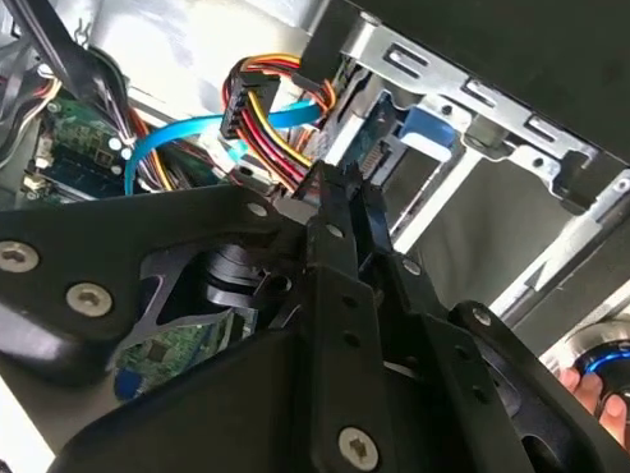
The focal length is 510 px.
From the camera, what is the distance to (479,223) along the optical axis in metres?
0.268

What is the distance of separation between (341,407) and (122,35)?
30.0 centimetres

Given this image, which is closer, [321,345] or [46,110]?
[321,345]

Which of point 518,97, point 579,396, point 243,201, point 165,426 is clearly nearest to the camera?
point 165,426

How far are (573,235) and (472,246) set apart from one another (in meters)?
0.098

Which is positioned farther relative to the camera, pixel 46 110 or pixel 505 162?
pixel 46 110

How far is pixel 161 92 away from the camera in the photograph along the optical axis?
0.319 metres

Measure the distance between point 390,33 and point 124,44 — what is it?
227mm

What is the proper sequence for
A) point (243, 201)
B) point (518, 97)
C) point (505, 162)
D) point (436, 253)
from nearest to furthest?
point (243, 201)
point (518, 97)
point (505, 162)
point (436, 253)

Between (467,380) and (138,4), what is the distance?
289 mm

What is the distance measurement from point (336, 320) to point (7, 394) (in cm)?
4.8

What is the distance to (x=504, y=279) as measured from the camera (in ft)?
0.661

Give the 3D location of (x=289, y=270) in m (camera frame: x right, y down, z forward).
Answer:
(-0.006, 0.007, 0.110)

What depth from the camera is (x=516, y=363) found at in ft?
0.352

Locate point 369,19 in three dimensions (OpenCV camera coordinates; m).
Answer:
(0.014, -0.057, 0.132)

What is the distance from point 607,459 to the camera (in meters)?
0.089

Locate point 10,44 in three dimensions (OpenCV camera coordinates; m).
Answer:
(-0.144, -0.091, 0.234)

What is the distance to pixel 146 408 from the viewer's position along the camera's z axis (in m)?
0.063

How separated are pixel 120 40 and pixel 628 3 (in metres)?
0.273

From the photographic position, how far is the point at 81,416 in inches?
2.56

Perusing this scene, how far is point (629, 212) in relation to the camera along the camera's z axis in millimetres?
157

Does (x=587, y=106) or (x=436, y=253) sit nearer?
(x=587, y=106)

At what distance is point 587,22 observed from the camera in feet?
0.412
